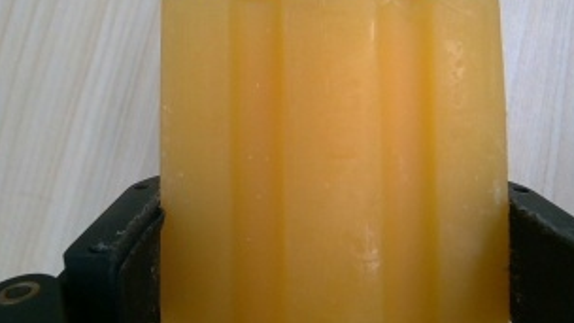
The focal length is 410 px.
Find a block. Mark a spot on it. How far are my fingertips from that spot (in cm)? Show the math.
Where the fingertips would meet: pixel (324, 201), depth: about 11.4 cm
Block: pixel (333, 193), depth: about 7.7 cm
Ahead = object depth - fingertip depth = 7.7 - 11.4 = -3.7 cm
Right of the fingertips: about -0.1 cm
Down from the fingertips: about -0.4 cm
Distance = sqrt(ahead^2 + right^2 + down^2) = sqrt((-3.7)^2 + (-0.1)^2 + (-0.4)^2) = 3.7 cm
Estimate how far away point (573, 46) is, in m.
0.19
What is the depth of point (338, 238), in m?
0.08
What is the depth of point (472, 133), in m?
0.08
